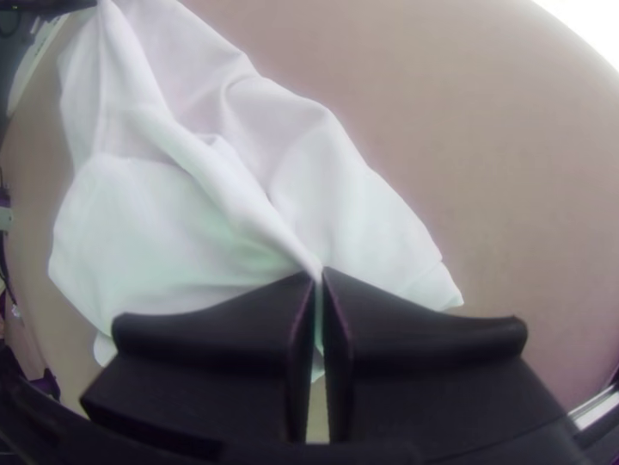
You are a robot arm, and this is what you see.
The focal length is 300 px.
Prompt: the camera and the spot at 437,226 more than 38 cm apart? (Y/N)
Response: N.

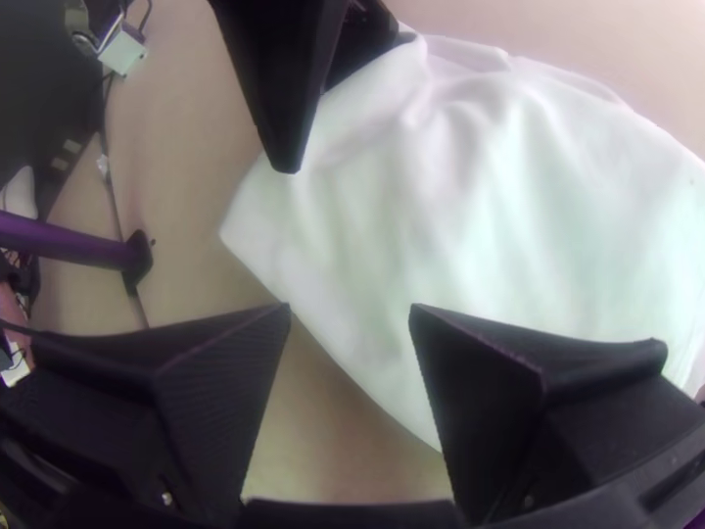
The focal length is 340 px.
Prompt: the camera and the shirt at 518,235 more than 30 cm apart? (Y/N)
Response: N.

